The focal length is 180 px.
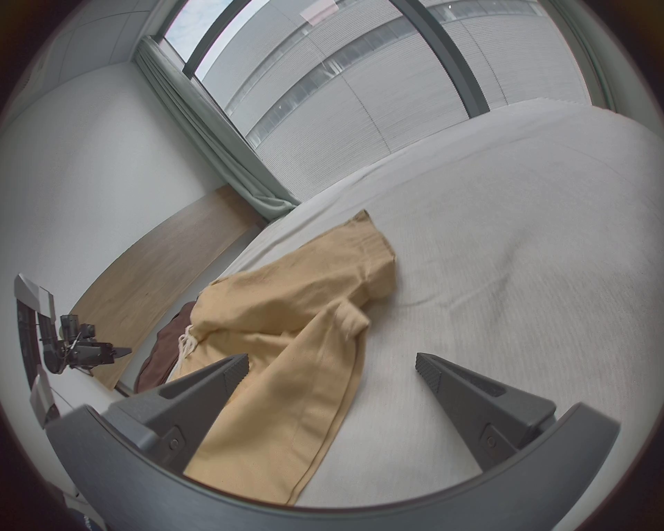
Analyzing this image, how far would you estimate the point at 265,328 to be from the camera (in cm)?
16.1

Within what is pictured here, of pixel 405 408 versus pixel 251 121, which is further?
pixel 251 121

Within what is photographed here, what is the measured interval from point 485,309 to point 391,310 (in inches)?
2.56

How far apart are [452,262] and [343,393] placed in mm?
122

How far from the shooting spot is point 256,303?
6.77 inches

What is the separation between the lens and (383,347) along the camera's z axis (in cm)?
11.1

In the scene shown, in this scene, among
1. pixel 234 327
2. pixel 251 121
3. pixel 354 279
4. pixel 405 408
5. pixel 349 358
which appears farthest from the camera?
pixel 251 121

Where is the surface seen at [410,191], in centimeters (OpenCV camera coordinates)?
(13.8, -12.9, 27.8)

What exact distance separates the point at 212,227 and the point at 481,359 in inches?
52.25

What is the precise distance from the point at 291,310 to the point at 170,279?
103.3 centimetres

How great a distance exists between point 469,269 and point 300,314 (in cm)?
13.4

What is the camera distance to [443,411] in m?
0.06

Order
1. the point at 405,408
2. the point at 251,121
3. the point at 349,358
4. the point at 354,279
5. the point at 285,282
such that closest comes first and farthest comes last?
1. the point at 405,408
2. the point at 349,358
3. the point at 354,279
4. the point at 285,282
5. the point at 251,121

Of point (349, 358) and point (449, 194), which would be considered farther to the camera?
point (449, 194)

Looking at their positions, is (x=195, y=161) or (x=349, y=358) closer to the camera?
(x=349, y=358)

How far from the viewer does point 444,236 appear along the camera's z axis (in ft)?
0.50

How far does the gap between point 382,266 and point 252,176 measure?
1.31 metres

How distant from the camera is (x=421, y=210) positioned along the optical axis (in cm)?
21.1

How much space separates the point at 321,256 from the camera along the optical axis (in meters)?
0.25

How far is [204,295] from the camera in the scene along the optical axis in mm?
365

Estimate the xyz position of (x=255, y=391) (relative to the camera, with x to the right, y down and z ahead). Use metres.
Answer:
(-0.048, 0.080, 0.095)

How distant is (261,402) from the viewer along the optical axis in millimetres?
92

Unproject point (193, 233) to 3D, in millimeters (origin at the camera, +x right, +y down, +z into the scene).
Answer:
(-845, -201, 932)
